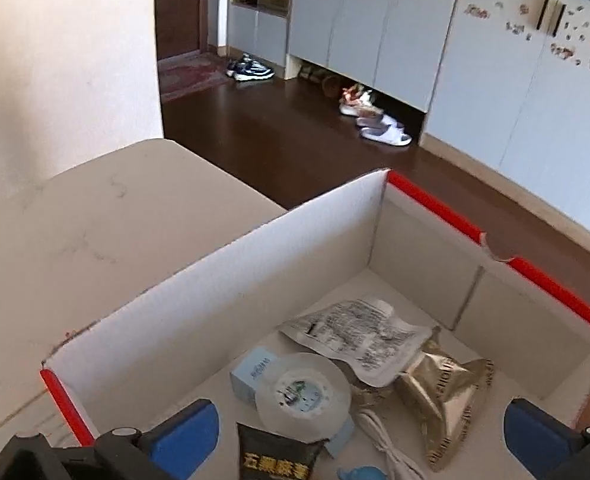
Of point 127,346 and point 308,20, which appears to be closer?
point 127,346

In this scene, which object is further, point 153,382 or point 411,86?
point 411,86

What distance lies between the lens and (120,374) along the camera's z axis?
0.835 feet

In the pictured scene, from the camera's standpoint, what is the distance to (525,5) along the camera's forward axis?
161.7cm

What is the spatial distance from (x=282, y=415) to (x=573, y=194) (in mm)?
2021

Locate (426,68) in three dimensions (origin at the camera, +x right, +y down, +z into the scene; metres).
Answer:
(0.644, -0.916, 2.165)

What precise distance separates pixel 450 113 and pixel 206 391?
2177 millimetres

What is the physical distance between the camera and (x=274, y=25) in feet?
9.243

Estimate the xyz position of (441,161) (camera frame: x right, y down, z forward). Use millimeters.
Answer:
(750, -430, 2254)

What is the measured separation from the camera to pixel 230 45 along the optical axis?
324.6cm

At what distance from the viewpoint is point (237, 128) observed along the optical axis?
2.376 metres

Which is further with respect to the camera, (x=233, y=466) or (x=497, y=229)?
(x=497, y=229)

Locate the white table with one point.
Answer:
(11, 270)

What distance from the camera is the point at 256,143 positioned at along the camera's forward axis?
2249 millimetres

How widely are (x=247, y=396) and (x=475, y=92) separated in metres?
2.105

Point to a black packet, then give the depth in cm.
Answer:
[275,471], 22.3 cm

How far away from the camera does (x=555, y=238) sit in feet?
5.983

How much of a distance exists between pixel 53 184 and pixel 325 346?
16.93 inches

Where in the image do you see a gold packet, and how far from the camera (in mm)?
[444,400], 278 mm

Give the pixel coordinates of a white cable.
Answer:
(396, 460)

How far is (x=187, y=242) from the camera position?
0.458m

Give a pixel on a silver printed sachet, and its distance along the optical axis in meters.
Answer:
(361, 335), 0.305 meters
